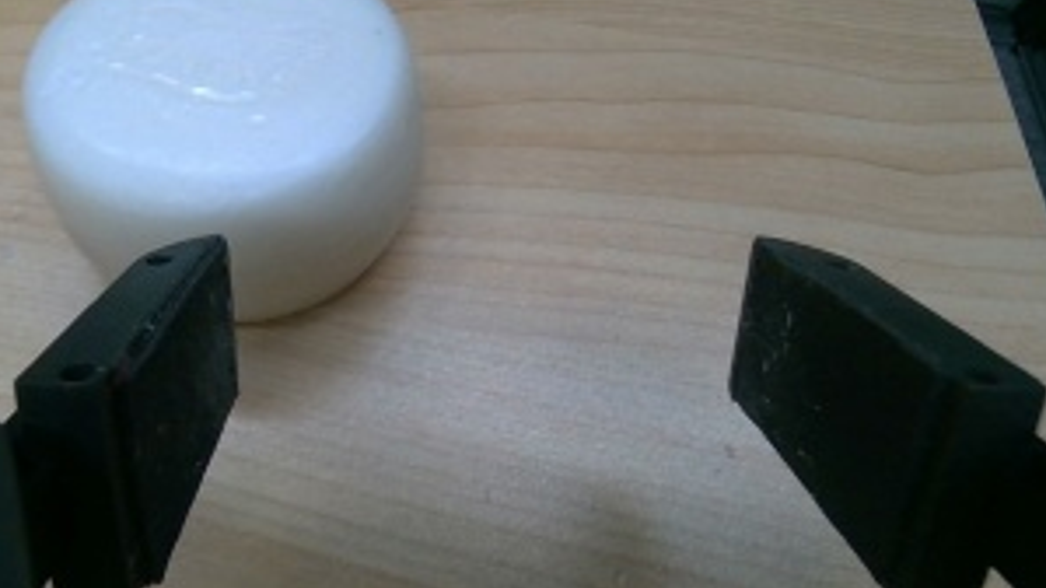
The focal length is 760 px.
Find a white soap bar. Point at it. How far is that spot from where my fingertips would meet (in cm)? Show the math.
Where the fingertips would meet: at (482, 303), depth ≈ 11.2 cm
White soap bar: at (218, 92), depth ≈ 11.7 cm
Forward = object depth − fingertip depth = 11.7 − 11.2 = 0.5 cm
Right of the fingertips ≈ -4.0 cm
Down from the fingertips ≈ -3.2 cm
Distance = √(forward² + right² + down²) = √(0.5² + (-4.0)² + (-3.2)²) = 5.1 cm
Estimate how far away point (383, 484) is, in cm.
12.2
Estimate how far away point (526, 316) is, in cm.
14.0
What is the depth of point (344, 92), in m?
0.119
